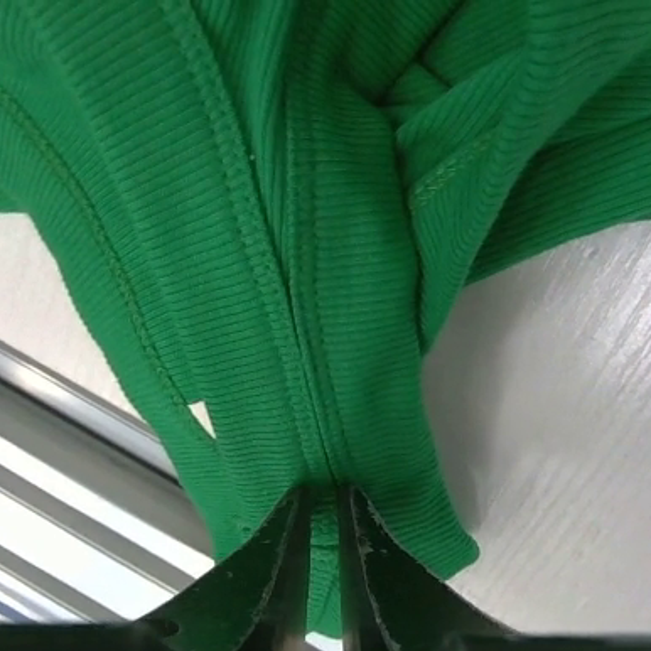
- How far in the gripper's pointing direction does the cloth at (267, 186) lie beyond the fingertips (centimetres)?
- 1.9 centimetres.
